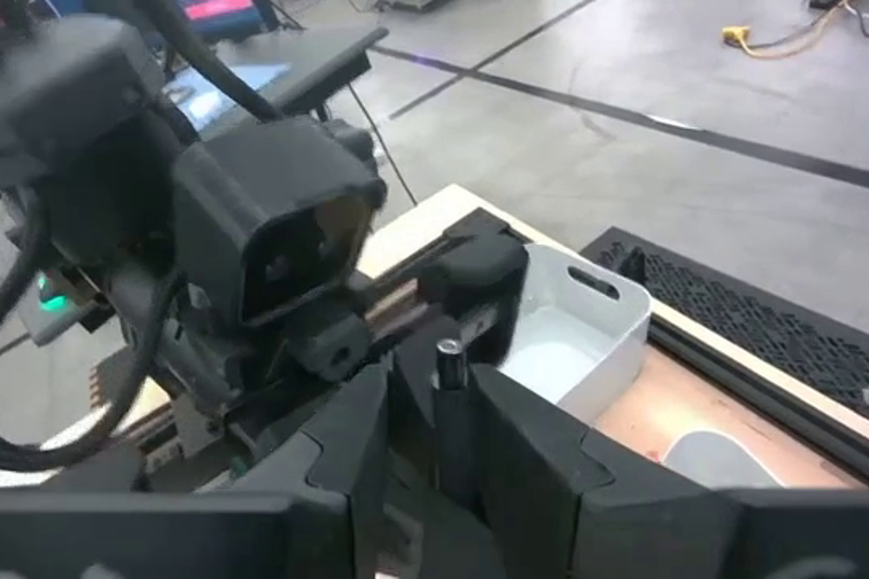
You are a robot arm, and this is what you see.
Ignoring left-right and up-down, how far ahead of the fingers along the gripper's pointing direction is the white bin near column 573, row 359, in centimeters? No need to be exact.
roughly 34 cm
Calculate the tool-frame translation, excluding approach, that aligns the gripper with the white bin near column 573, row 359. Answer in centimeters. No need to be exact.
17 cm right, 17 cm down
